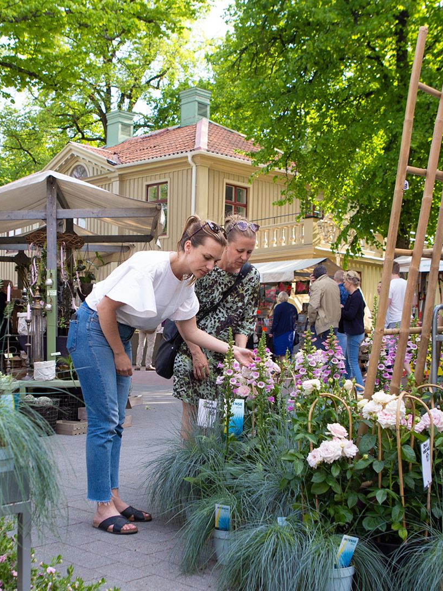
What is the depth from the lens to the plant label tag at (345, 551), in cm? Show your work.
Opposite edges: (351, 536), (340, 568)
Physical size across the view ~ 13.2 cm
Apparent size = sqrt((351 - 340)**2 + (568 - 536)**2) = 34 px
Focal length ~ 740 px
Depth = focal length * physical size / apparent size = 740 * 13.2 / 34 = 287.3 cm
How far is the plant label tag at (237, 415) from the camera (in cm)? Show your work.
Opposite edges: (238, 398), (234, 435)
Physical size across the view ~ 20.4 cm
Apparent size = sqrt((238 - 234)**2 + (435 - 398)**2) = 37 px
Depth = focal length * physical size / apparent size = 740 * 20.4 / 37 = 408.0 cm
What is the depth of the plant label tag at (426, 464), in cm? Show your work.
Opposite edges: (425, 440), (428, 488)
Physical size across the view ~ 19.2 cm
Apparent size = sqrt((428 - 425)**2 + (488 - 440)**2) = 48 px
Depth = focal length * physical size / apparent size = 740 * 19.2 / 48 = 296.0 cm
